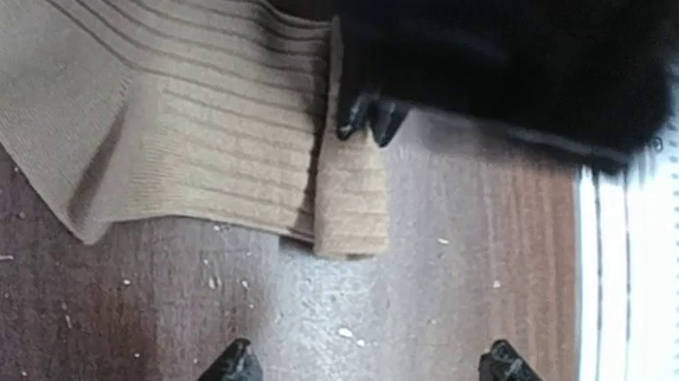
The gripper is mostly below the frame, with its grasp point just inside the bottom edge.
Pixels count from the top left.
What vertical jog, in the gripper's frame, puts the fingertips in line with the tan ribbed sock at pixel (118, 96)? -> 0.040 m up
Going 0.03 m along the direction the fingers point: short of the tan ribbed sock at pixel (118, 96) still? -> Yes
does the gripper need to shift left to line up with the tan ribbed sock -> Yes
